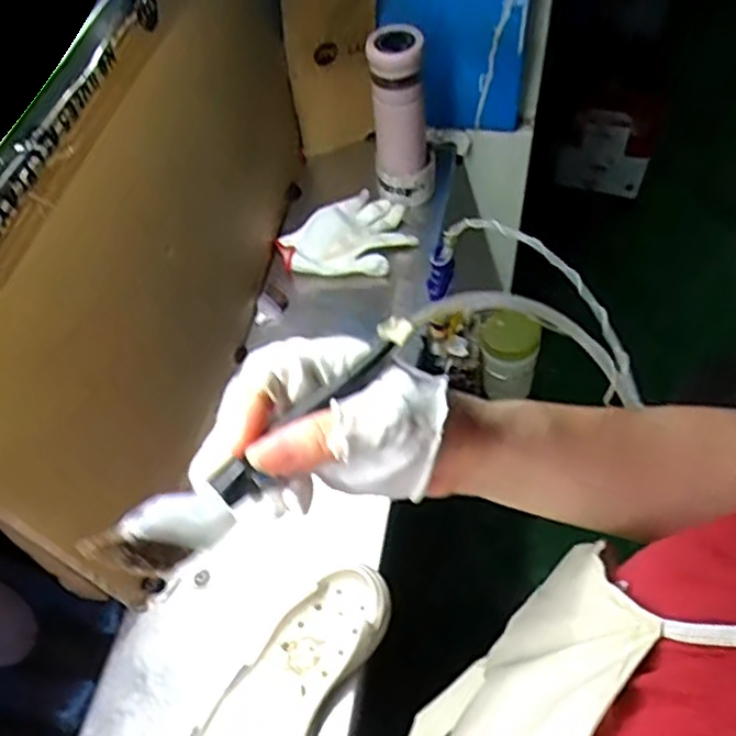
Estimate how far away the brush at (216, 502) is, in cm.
30.2
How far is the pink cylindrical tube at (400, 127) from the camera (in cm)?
88.3
